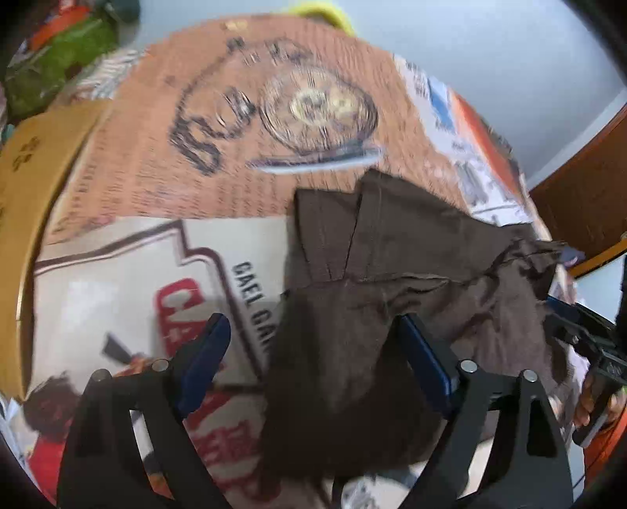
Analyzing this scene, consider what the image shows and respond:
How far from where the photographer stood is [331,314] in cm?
11.8

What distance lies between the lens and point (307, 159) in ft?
0.65

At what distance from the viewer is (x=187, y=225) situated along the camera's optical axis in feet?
0.53

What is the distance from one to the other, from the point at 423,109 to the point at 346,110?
0.489ft

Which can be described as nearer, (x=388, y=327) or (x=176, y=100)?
(x=388, y=327)

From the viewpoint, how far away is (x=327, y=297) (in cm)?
12.4

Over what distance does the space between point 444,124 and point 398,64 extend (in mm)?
144

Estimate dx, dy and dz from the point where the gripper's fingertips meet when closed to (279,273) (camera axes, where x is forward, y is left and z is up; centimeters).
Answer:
(2.7, 2.3, 2.2)

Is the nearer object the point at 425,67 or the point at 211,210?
the point at 211,210

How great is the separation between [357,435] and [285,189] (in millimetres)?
176

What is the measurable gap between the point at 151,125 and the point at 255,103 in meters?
0.10

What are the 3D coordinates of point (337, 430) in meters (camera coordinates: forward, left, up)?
(0.091, -0.011, -0.083)

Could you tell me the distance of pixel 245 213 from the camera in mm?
177

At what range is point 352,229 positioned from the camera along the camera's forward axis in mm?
156

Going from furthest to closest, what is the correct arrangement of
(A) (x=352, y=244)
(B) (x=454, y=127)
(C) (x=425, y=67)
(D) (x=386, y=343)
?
(C) (x=425, y=67), (B) (x=454, y=127), (A) (x=352, y=244), (D) (x=386, y=343)

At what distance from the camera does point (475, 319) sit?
0.12 metres

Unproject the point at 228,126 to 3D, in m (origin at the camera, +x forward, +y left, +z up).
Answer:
(0.188, 0.078, 0.116)

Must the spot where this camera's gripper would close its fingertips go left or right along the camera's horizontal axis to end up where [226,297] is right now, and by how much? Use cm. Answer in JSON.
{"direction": "left", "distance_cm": 5.7}

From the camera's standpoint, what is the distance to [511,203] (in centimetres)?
20.7

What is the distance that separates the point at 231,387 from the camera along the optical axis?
0.389 feet

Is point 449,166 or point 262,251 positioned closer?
point 262,251

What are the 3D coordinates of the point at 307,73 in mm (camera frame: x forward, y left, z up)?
(219, 9, 207)

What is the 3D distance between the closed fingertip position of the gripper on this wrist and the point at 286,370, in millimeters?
34

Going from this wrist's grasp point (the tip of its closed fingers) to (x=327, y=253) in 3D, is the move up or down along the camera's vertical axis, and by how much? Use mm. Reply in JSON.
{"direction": "up", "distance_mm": 35}

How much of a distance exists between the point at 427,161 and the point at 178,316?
26.6 cm

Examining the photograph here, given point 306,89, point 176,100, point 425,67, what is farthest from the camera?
point 425,67

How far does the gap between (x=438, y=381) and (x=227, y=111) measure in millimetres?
252
